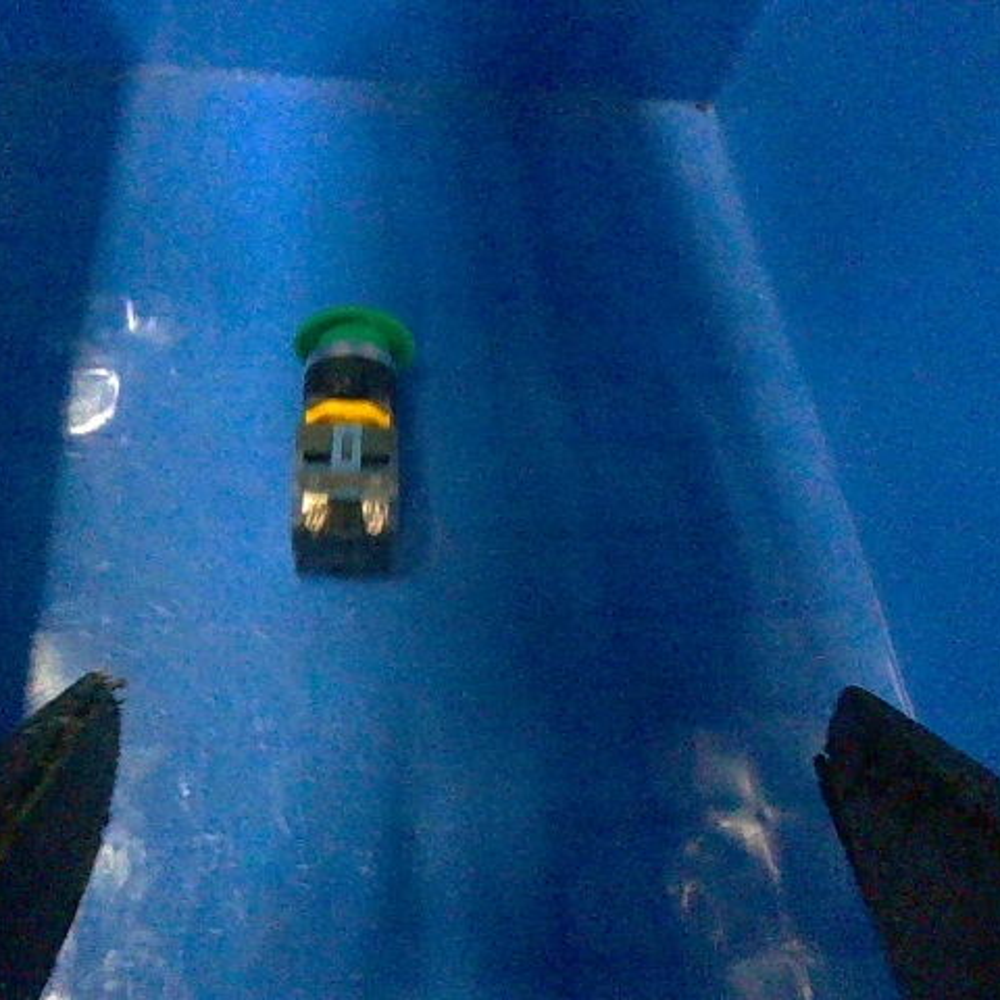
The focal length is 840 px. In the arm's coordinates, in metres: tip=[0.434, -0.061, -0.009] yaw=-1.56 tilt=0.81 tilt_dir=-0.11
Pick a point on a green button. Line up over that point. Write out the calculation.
Green button: at (348, 438)
Where the gripper would land: (366, 731)
Error right in the picture ≈ -0.009 m
Error up in the picture ≈ 0.082 m
Picture right, in the arm's axes = (cos(yaw), sin(yaw)) = (cos(-1.56), sin(-1.56)) = (0.011, -1.000)
Picture up, in the arm's axes = (-sin(yaw), cos(yaw)) = (1.000, 0.011)
Move = error right · picture right + error up · picture up = -0.009 · (0.011, -1.000) + 0.082 · (1.000, 0.011) = (0.082, 0.010) m
Goal = tip + move = (0.434, -0.061) + (0.082, 0.010) = (0.516, -0.051) m
Distance to move = √(0.082² + 0.010²) = 0.083 m
Lined up before moving (within 0.02 m)? 0.083 ≥ 0.02, so no
